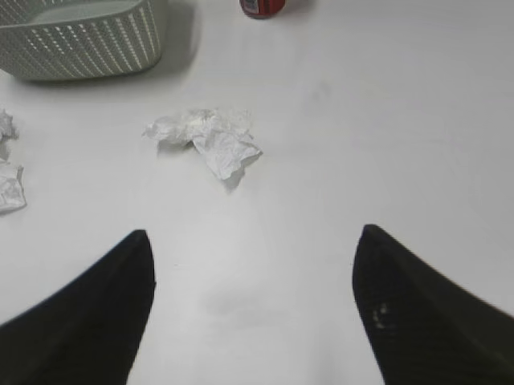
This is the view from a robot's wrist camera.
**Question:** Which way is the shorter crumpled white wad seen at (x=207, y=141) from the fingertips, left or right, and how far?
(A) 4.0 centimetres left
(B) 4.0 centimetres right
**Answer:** (A) 4.0 centimetres left

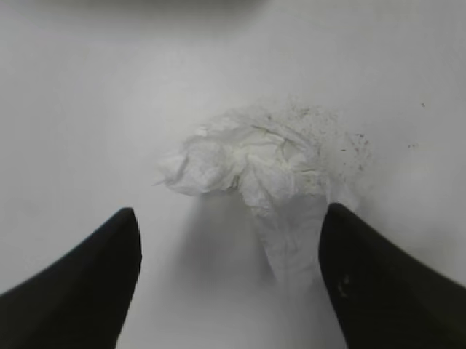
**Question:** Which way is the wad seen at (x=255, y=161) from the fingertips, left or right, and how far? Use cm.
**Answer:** 1.3 centimetres right

